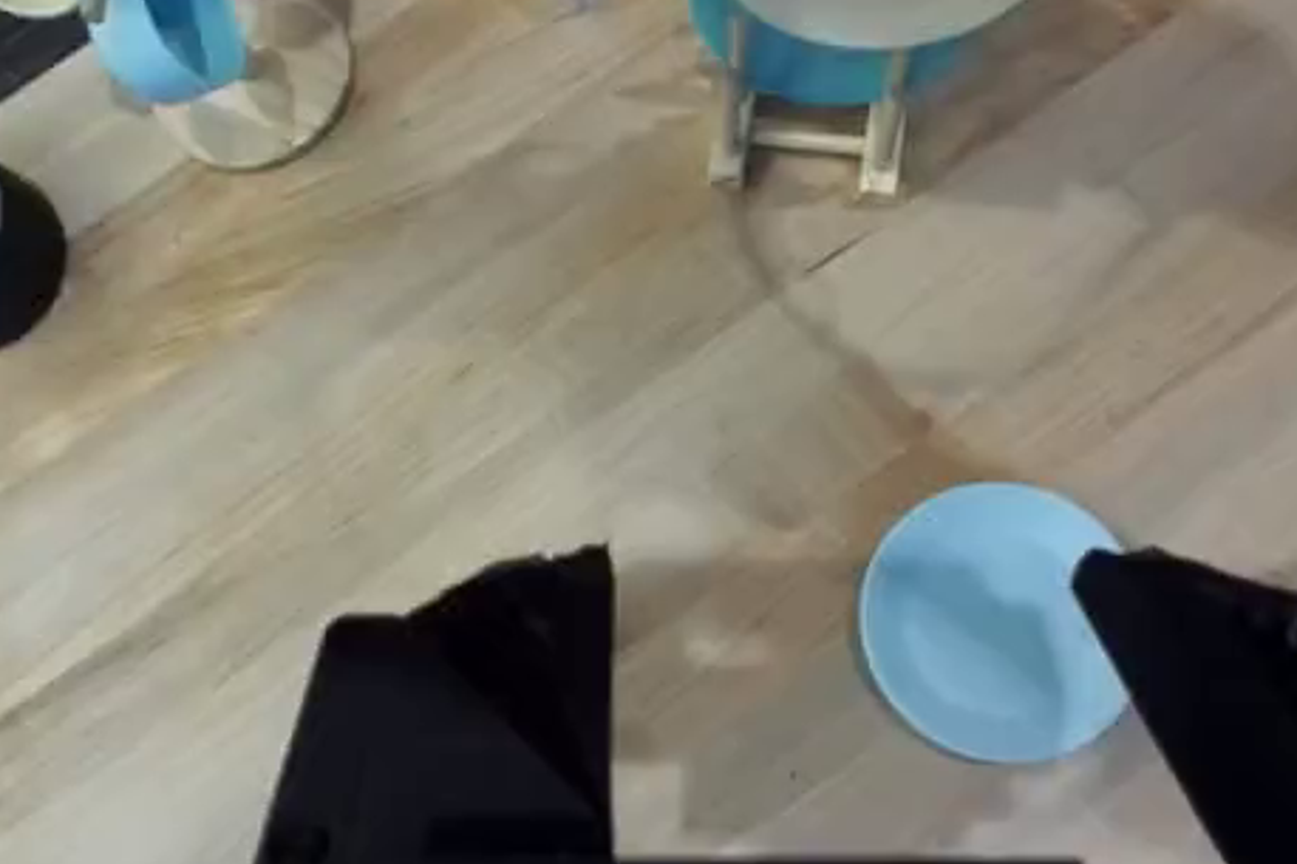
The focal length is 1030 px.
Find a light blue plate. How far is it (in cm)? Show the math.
Location: (995, 672)
Opposite edges: (983, 484), (998, 759)
Size in pixels = √((998 − 983)² + (759 − 484)²) = 275 px
Real size ≈ 11.2 cm
Depth = focal length × real size ÷ size in pixels = 1030 × 11.2 ÷ 275 = 41.9 cm
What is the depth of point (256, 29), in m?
0.506
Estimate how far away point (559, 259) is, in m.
0.479
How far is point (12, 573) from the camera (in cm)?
47.8
